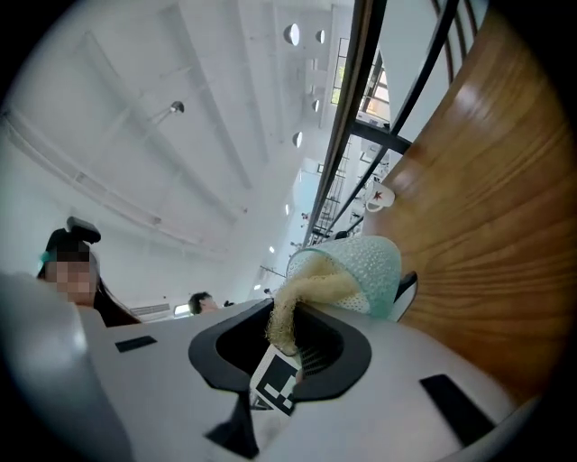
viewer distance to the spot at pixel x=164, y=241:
2.03 m
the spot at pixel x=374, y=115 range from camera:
3.44 m
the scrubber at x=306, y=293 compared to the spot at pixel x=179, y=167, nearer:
The scrubber at x=306, y=293
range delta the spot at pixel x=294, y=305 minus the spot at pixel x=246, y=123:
-2.70 m
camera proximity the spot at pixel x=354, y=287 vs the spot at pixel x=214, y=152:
The spot at pixel x=354, y=287
